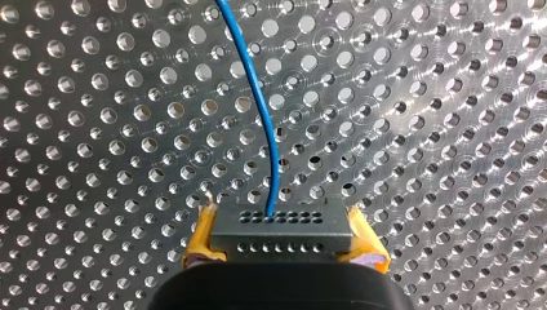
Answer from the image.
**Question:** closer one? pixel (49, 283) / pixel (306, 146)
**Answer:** pixel (306, 146)

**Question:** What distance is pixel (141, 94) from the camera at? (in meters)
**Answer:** 0.226

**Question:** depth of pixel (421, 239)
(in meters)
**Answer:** 0.258

